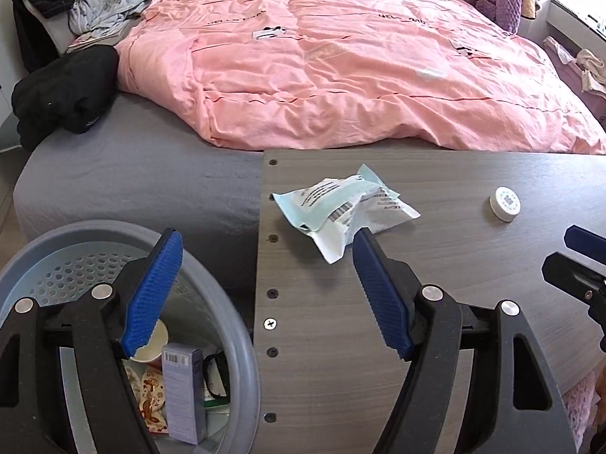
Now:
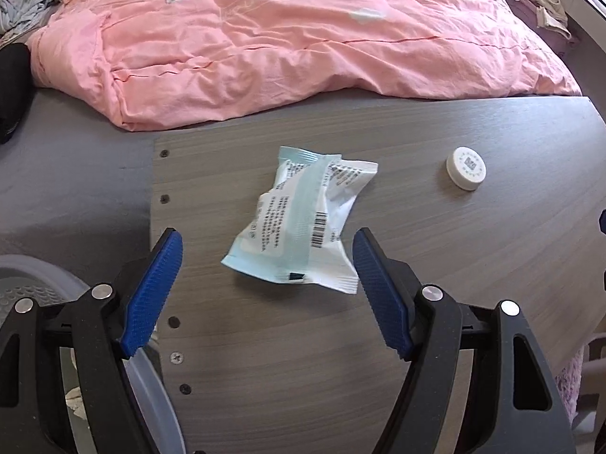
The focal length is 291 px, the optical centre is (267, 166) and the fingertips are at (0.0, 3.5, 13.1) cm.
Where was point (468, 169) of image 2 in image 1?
[507, 203]
